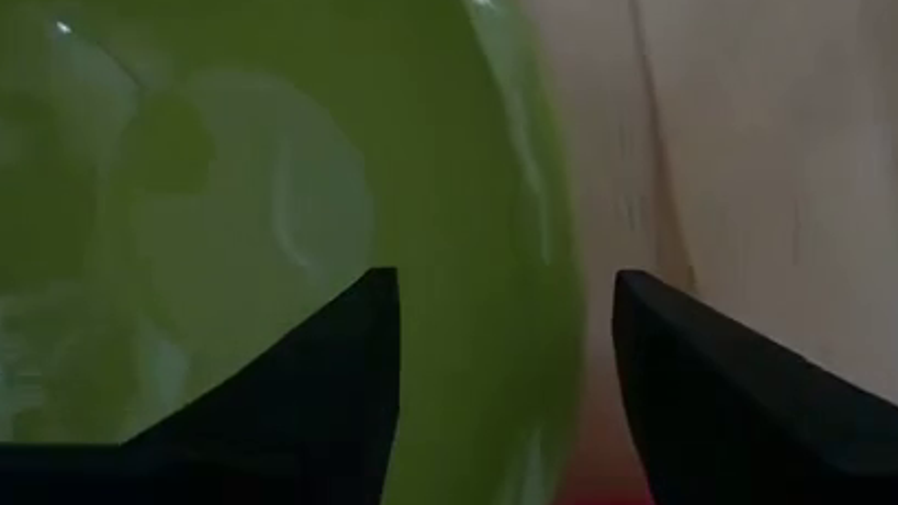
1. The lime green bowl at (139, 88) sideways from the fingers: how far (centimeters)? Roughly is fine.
Best guess: 9 cm to the left.
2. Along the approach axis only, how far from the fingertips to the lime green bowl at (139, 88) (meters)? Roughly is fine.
About 0.08 m along the axis.
